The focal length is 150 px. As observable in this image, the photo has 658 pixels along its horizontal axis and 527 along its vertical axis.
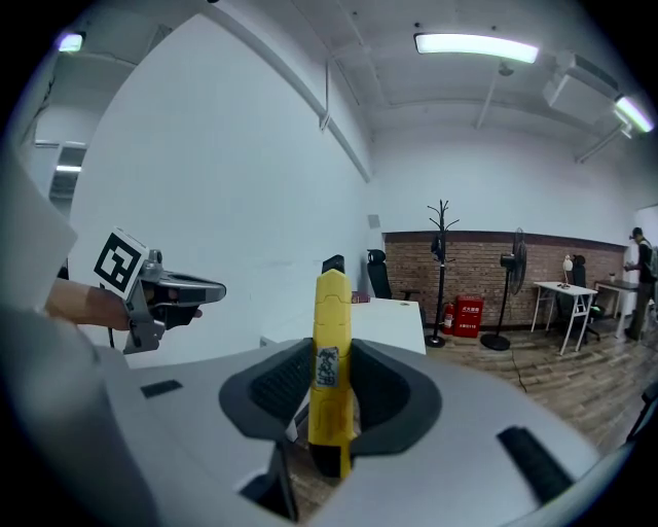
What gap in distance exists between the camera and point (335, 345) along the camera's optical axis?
102 millimetres

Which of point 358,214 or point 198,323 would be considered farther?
point 358,214

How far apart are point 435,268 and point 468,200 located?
3.610ft

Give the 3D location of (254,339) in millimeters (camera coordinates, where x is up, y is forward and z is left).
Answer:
(-312, 561, 314)

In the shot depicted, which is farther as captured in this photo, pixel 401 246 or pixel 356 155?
pixel 401 246

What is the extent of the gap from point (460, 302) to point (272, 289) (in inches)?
92.14

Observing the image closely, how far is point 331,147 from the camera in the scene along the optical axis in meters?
1.139

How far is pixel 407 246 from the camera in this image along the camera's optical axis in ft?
7.398

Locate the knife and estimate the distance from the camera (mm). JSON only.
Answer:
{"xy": [331, 355], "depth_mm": 99}

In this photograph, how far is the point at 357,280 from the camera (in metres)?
1.742

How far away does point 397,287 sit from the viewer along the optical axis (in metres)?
2.352

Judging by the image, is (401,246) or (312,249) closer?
(312,249)

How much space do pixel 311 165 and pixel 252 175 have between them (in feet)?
1.607

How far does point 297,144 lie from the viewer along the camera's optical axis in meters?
0.764

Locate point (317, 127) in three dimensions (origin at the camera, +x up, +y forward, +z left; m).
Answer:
(1.004, 0.930, 0.102)

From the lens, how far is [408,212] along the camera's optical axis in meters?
2.078

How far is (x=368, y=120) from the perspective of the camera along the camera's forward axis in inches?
77.12

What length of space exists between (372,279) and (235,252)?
1404mm
